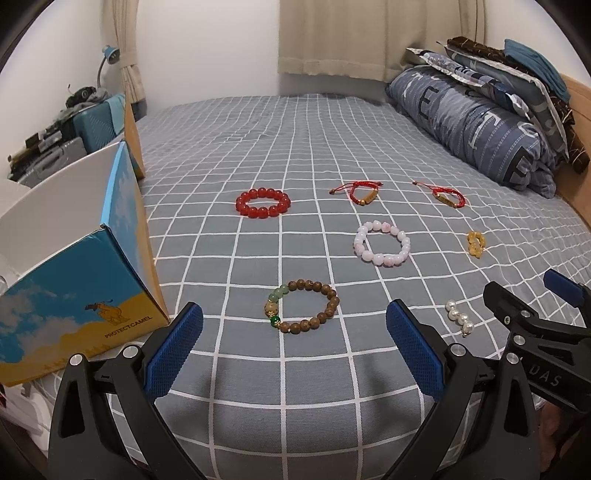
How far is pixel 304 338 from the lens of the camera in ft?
0.542

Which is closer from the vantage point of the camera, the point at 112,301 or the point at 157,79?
the point at 112,301

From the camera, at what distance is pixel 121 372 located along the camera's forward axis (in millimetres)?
50

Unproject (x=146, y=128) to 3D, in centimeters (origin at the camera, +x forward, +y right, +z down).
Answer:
(82.5, -71.3, -55.1)

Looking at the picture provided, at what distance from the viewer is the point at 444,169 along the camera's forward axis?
0.470 m

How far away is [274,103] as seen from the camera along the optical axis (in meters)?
0.938

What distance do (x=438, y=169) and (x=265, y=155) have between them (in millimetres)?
423

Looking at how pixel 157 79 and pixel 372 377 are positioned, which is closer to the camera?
pixel 372 377

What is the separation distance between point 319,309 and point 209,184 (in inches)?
11.71

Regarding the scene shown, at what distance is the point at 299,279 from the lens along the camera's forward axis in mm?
209

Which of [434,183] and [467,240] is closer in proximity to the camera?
[467,240]

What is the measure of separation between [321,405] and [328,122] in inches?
34.69

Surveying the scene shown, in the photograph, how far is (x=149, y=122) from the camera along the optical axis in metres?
0.880

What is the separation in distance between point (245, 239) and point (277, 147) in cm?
36.6

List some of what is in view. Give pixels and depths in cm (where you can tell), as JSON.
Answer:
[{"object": "wood bracelet", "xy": [301, 306]}, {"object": "bed", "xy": [332, 129], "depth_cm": 70.9}, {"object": "box", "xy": [74, 265]}]

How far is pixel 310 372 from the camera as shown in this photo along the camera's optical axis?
14.2 cm

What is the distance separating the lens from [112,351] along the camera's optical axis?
143 millimetres

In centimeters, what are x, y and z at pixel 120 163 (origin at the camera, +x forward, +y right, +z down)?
(18.0, -18.6, -8.5)
